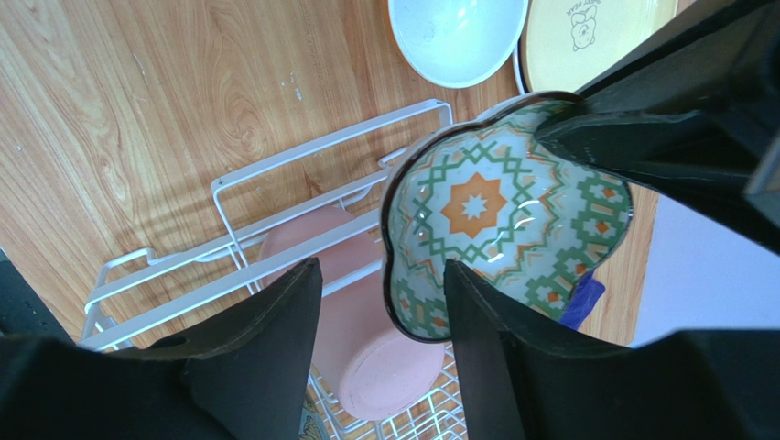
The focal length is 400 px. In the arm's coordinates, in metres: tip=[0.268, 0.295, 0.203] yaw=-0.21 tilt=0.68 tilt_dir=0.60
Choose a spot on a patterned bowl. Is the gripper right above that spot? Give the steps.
Patterned bowl: at (491, 205)
Where the gripper would land: (383, 263)
Gap right in the picture ≈ 0.051 m
Gap up in the picture ≈ 0.013 m
Picture right, in the arm's axes = (cos(yaw), sin(yaw)) = (cos(-0.21), sin(-0.21)) = (0.978, -0.208)
Picture up, in the arm's axes = (-sin(yaw), cos(yaw)) = (0.208, 0.978)
Move = gap right * picture right + gap up * picture up = 0.051 * (0.978, -0.208) + 0.013 * (0.208, 0.978) = (0.053, 0.002) m
New position = tip + move = (0.268, 0.295) + (0.053, 0.002) = (0.321, 0.297) m
Length of the move = sqrt(0.053^2 + 0.002^2) = 0.053 m
Lined up (within 0.02 m)? 0.053 >= 0.02, so no
